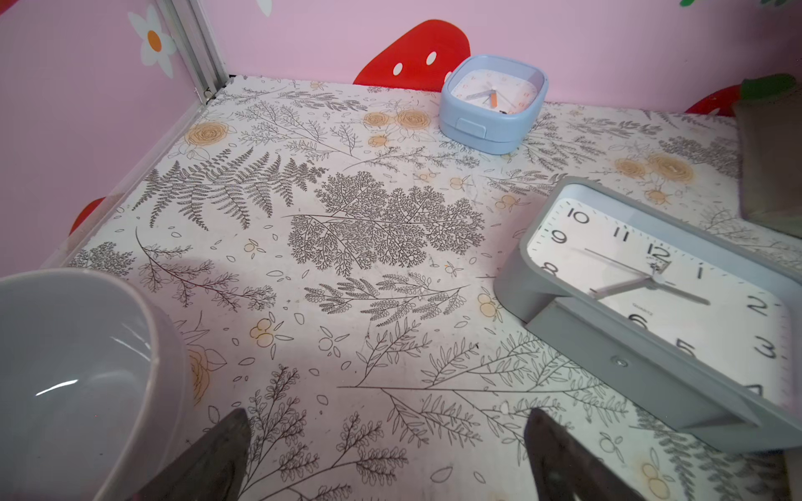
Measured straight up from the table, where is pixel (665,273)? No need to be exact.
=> 2 centimeters.
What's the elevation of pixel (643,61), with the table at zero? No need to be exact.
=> 3 centimeters.
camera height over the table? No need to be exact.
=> 16 centimeters.
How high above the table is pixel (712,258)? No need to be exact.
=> 3 centimeters.
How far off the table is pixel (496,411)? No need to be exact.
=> 0 centimeters.
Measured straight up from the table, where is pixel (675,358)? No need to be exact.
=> 4 centimeters.
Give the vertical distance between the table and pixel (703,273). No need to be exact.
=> 2 centimeters.
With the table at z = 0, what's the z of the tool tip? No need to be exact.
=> 5 centimeters.
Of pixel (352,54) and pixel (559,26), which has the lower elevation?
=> Pixel (352,54).
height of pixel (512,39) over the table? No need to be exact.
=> 5 centimeters.
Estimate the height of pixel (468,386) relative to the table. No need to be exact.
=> 0 centimeters.
